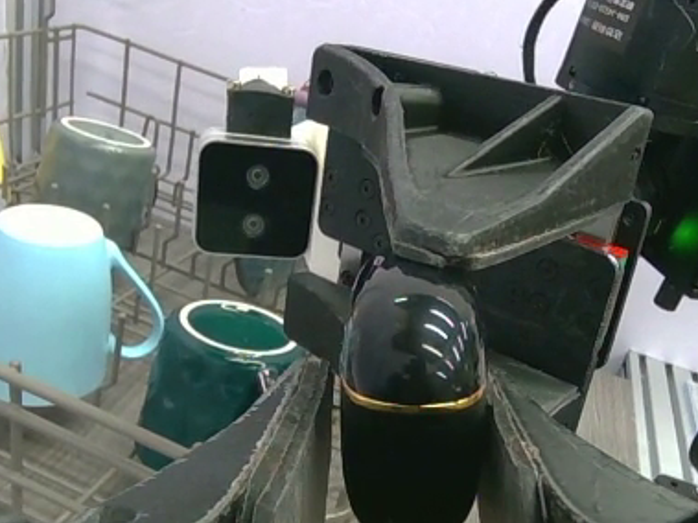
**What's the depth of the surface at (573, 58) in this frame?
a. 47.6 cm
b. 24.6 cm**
b

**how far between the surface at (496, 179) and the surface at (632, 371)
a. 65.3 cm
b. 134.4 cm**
a

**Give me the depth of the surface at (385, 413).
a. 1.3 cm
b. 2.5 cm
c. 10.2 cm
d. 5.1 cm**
c

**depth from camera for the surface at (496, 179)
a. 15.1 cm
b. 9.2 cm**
a

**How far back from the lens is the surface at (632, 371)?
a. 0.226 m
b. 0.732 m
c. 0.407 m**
b

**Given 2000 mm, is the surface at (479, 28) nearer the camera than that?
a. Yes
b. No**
a

